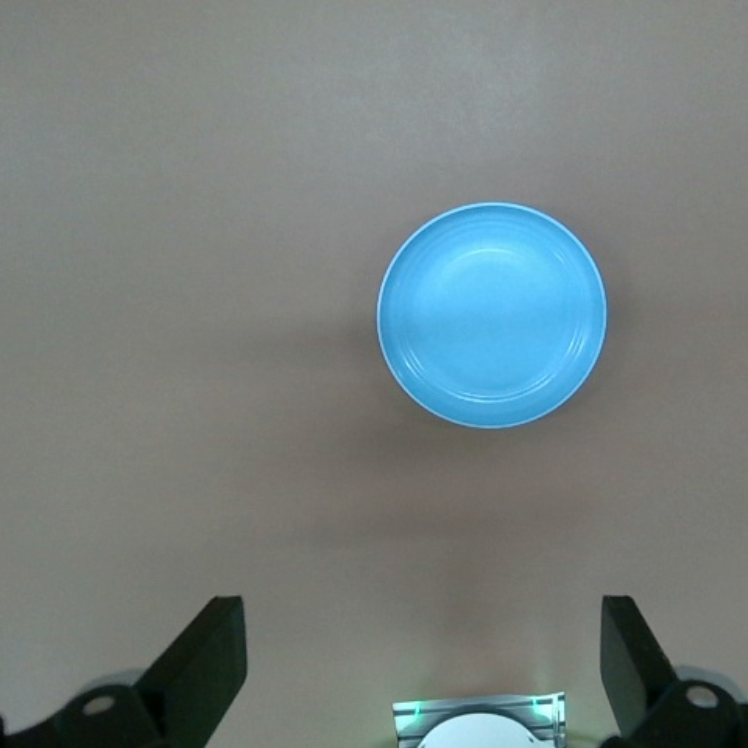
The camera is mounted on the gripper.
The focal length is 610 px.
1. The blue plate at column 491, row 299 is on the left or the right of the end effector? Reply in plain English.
Hmm, right.
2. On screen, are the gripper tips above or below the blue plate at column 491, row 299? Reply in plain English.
In the 2D image, the gripper tips are below the blue plate at column 491, row 299.
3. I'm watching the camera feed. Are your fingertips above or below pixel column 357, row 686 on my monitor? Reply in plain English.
The fingertips appear above pixel column 357, row 686 in the photo.
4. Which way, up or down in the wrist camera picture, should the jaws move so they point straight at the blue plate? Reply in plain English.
The gripper should go up.
